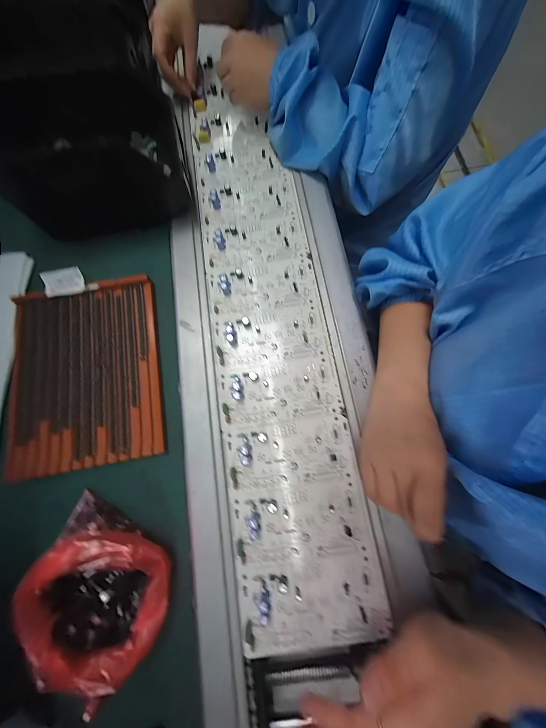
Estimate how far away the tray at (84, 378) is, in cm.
30.1
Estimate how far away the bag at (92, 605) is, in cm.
23.1
